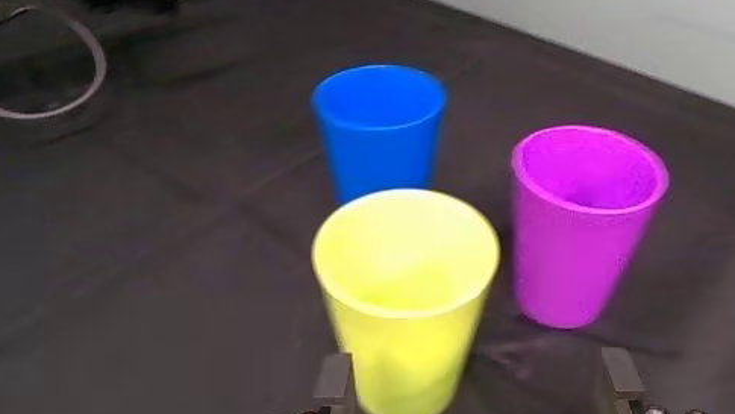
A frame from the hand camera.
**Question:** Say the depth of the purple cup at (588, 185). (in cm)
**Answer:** It's 29.5 cm away.

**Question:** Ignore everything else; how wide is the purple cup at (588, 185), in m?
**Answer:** Approximately 0.056 m.

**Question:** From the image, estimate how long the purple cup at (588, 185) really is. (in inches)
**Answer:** 3.6 in end to end.

